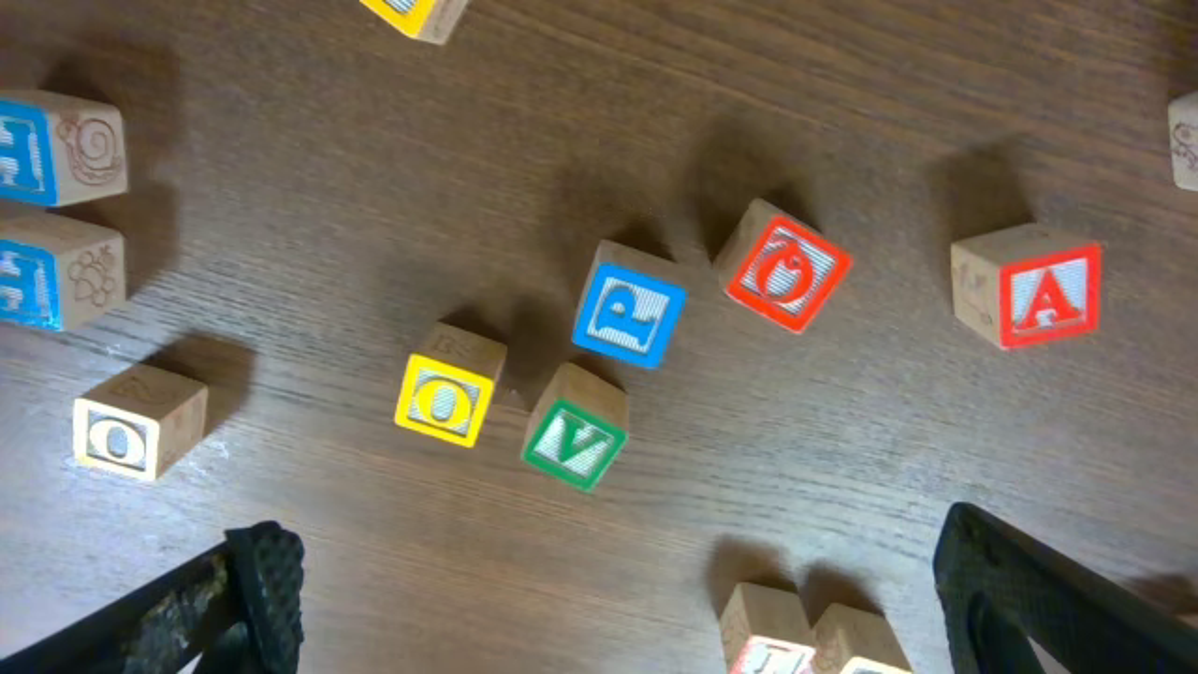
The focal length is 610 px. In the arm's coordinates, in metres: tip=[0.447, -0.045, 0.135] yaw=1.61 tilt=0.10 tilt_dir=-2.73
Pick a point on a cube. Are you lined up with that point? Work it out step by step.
Cube: pixel (64, 160)
Spot straight below the gripper: (609, 318)
Error right in the picture ≈ -0.173 m
Error up in the picture ≈ 0.048 m
Picture right, in the arm's axes = (cos(yaw), sin(yaw)) = (cos(1.61), sin(1.61)) = (-0.039, 0.999)
Picture up, in the arm's axes = (-sin(yaw), cos(yaw)) = (-0.999, -0.039)
Move = error right × picture right + error up × picture up = -0.173 × (-0.039, 0.999) + 0.048 × (-0.999, -0.039) = (-0.041, -0.175) m
New position = tip + move = (0.447, -0.045) + (-0.041, -0.175) = (0.406, -0.220) m
Distance to move = √((-0.041)² + (-0.175)²) = 0.180 m
Lined up (within 0.02 m)? 0.180 ≥ 0.02, so no
